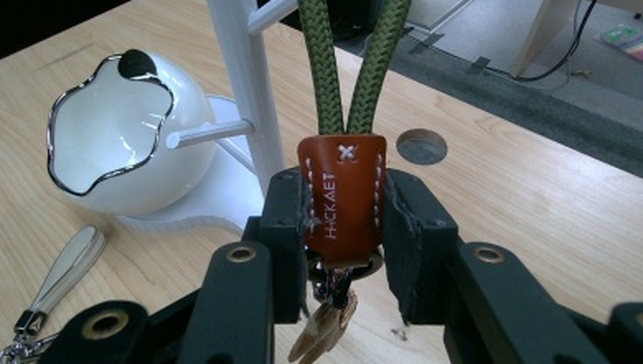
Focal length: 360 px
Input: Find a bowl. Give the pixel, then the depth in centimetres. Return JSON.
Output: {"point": [121, 137], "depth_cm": 33.6}
